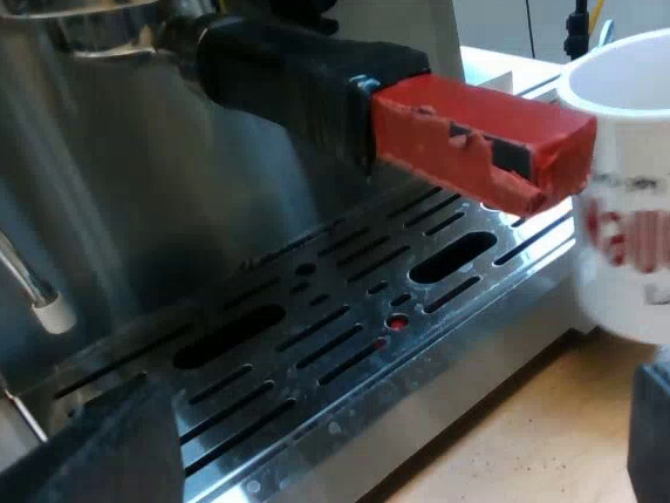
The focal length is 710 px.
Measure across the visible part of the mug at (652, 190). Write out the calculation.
True span: about 12.8 cm
Opposite edges: (652, 32), (652, 342)
Span in the image = 342 - 32 = 310 px
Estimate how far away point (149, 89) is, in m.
0.300
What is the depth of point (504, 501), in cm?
29.6
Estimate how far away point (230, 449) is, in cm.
26.5
